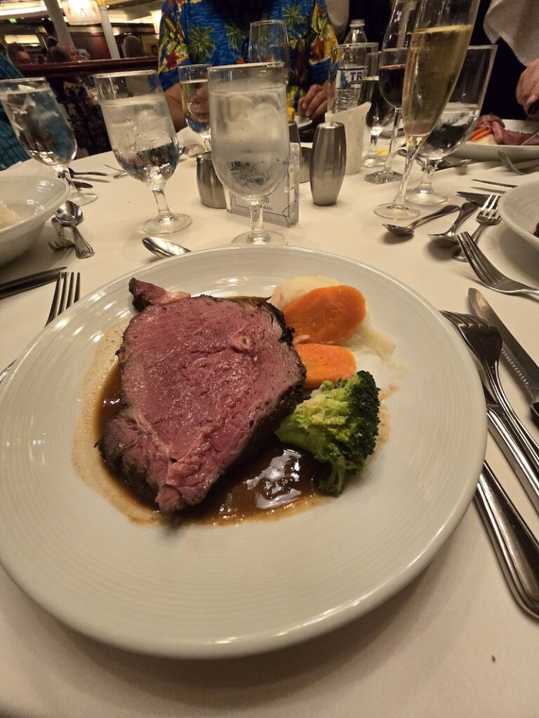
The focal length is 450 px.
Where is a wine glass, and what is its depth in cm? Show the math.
Location: (250, 137)
Endpoints: (245, 65), (258, 243)
Apparent size = sqrt((258 - 245)**2 + (243 - 65)**2) = 178 px
Actual size ~ 14.7 cm
Distance = focal length * actual size / apparent size = 450 * 14.7 / 178 = 37.2 cm
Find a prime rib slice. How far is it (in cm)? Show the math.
Location: (196, 390)
Endpoints: (140, 491), (245, 302)
Apparent size = sqrt((245 - 140)**2 + (491 - 302)**2) = 216 px
Actual size ~ 12.7 cm
Distance = focal length * actual size / apparent size = 450 * 12.7 / 216 = 26.5 cm
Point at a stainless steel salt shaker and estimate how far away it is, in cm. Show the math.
Location: (328, 162)
Endpoints: (323, 204), (331, 122)
Apparent size = sqrt((331 - 323)**2 + (204 - 122)**2) = 82 px
Actual size ~ 8.6 cm
Distance = focal length * actual size / apparent size = 450 * 8.6 / 82 = 47.2 cm
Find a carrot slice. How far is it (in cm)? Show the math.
Location: (325, 315)
Endpoints: (287, 325), (364, 303)
Apparent size = sqrt((364 - 287)**2 + (325 - 303)**2) = 80 px
Actual size ~ 5.6 cm
Distance = focal length * actual size / apparent size = 450 * 5.6 / 80 = 31.5 cm
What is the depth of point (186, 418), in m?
0.25
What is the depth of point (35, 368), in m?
0.27
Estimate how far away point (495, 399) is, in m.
0.25
